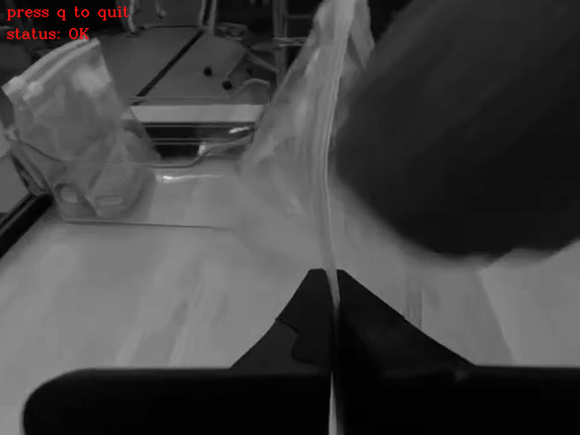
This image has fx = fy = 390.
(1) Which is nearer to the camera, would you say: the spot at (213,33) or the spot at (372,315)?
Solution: the spot at (372,315)
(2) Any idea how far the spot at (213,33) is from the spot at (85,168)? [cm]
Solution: 273.7 centimeters
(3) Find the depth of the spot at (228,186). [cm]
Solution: 47.6 centimeters
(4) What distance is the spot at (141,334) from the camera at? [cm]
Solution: 31.7 centimeters
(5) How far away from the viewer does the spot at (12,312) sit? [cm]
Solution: 33.9 centimeters
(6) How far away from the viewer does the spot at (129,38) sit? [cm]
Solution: 390.8 centimeters
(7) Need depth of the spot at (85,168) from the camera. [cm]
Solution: 41.0 centimeters
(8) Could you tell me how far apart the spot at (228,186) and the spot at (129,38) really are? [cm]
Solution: 414.9 centimeters
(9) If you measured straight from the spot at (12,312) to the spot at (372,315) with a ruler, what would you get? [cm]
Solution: 37.5 centimeters
